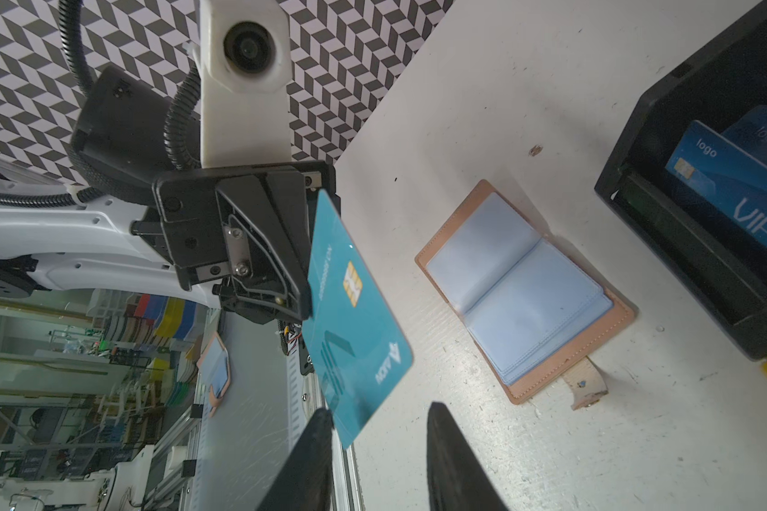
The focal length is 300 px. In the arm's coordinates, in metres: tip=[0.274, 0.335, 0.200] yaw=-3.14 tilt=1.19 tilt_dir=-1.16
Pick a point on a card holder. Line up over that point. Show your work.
Card holder: at (524, 292)
Going straight down, the gripper lands at: (359, 423)
Gap right in the picture ≈ 0.015 m
Gap up in the picture ≈ 0.099 m
Picture right, in the arm's axes = (cos(yaw), sin(yaw)) = (cos(-3.14), sin(-3.14)) = (-1.000, -0.002)
Picture up, in the arm's axes = (-sin(yaw), cos(yaw)) = (0.002, -1.000)
Move = gap right × picture right + gap up × picture up = 0.015 × (-1.000, -0.002) + 0.099 × (0.002, -1.000) = (-0.015, -0.099) m
New position = tip + move = (0.274, 0.335) + (-0.015, -0.099) = (0.259, 0.236) m
Distance to move = √((-0.015)² + (-0.099)²) = 0.100 m
Lined up before moving (within 0.02 m)? 0.100 ≥ 0.02, so no
